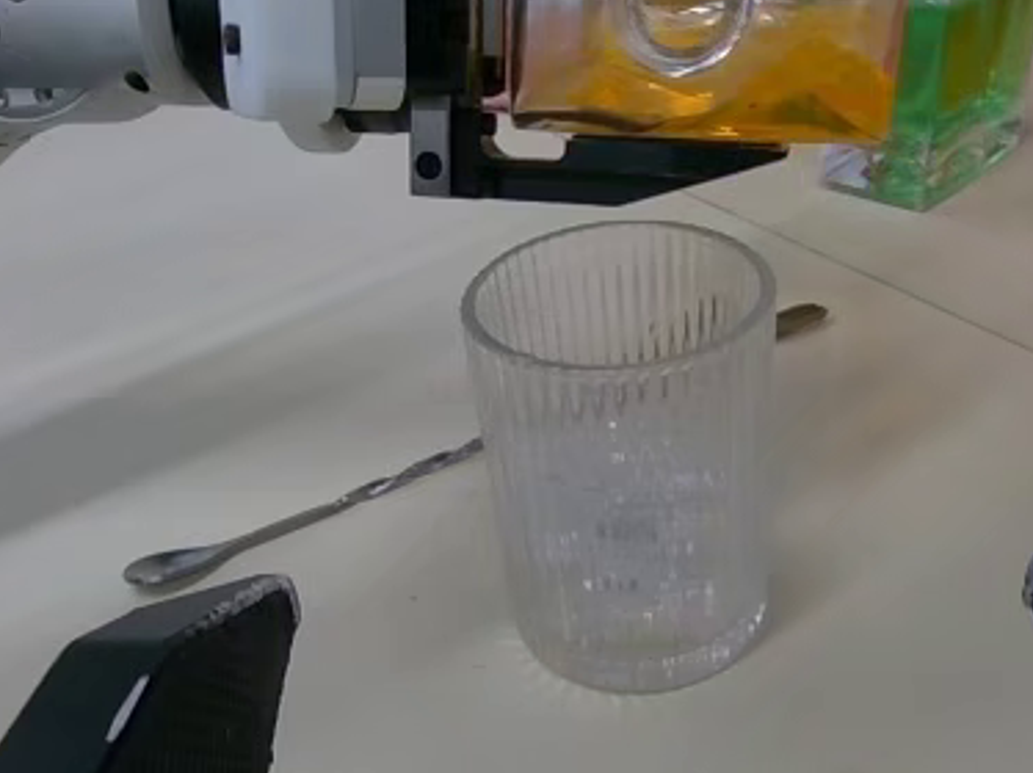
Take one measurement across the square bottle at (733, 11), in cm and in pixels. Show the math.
True span: about 8.1 cm
Endpoints: (513, 1), (902, 19)
Apparent span = sqrt((902 - 513)^2 + (19 - 1)^2) = 389 px
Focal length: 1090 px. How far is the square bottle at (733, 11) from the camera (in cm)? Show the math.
Distance from the camera = focal length * true span / apparent span = 1090 * 8.1 / 389 = 22.7 cm
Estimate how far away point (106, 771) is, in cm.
6.5
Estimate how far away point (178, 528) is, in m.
0.327
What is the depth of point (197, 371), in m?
0.398
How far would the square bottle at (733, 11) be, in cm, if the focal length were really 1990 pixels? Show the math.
Distance from the camera = focal length * true span / apparent span = 1990 * 8.1 / 389 = 41.4 cm
